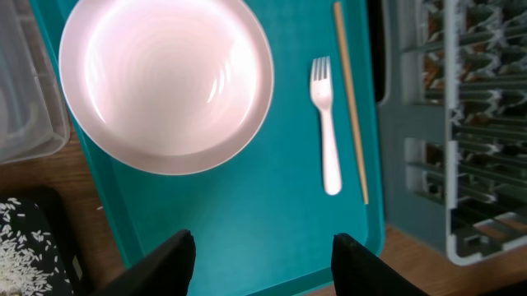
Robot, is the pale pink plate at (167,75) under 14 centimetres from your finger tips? No
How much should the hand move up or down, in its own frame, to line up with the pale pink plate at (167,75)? Up: 2.2 centimetres
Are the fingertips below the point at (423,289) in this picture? No
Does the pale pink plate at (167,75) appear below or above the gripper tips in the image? Above
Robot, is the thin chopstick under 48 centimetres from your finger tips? Yes
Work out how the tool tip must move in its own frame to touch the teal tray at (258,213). Left: 0.6 centimetres / down: 13.3 centimetres / forward: 17.7 centimetres
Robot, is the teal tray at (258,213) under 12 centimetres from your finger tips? No
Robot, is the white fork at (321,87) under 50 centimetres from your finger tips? Yes
